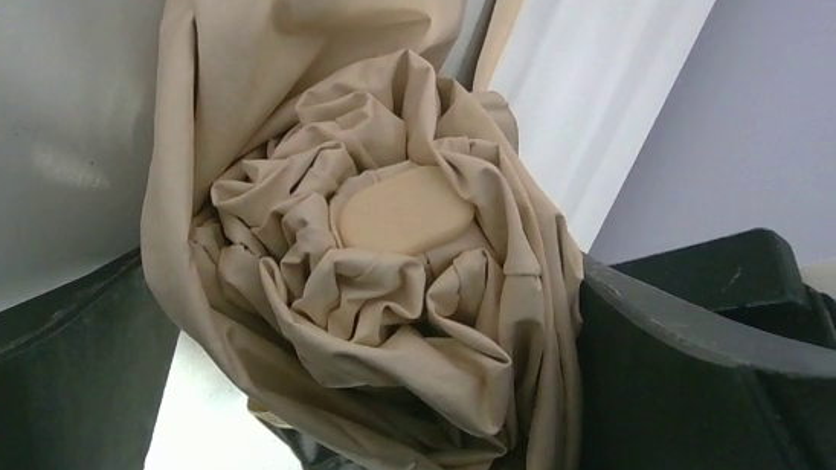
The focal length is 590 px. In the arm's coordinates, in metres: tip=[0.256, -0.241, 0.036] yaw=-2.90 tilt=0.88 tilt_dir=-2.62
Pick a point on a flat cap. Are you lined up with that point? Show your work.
Flat cap: at (406, 209)
Where the gripper would land if lowered straight down: (258, 185)
Error right in the image ≈ -0.015 m, ignoring height (the point only appears right of the landing spot because of the viewpoint)
Error up in the image ≈ 0.037 m, ignoring height (the point only appears below the landing spot because of the viewpoint)
Image right, in the arm's axes = (cos(yaw), sin(yaw)) = (cos(-2.90), sin(-2.90)) = (-0.971, -0.239)
Image up, in the arm's axes = (-sin(yaw), cos(yaw)) = (0.239, -0.971)
Move = error right × image right + error up × image up = -0.015 × (-0.971, -0.239) + 0.037 × (0.239, -0.971) = (0.023, -0.032) m
Goal = tip + move = (0.256, -0.241) + (0.023, -0.032) = (0.279, -0.273) m
Distance to move = √(0.023² + (-0.032)²) = 0.039 m
Lined up (within 0.02 m)? 0.039 ≥ 0.02, so no
